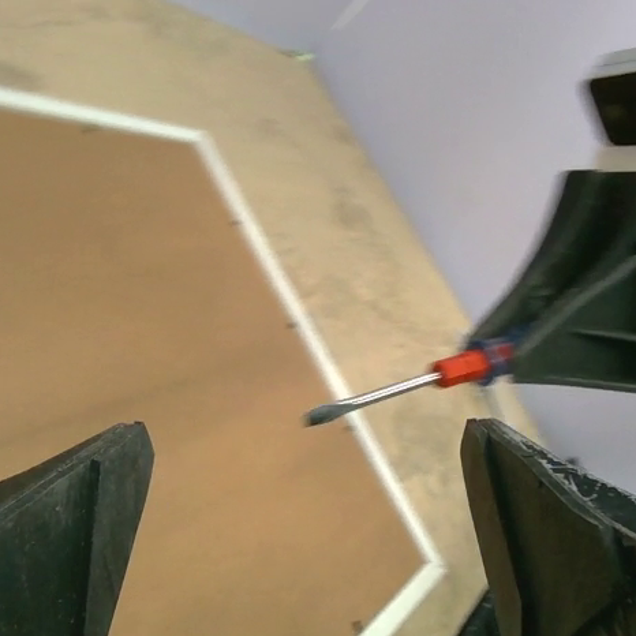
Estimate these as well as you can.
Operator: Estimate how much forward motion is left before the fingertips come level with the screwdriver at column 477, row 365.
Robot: Around 0.066 m to go.
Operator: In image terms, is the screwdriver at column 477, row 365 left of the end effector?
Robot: no
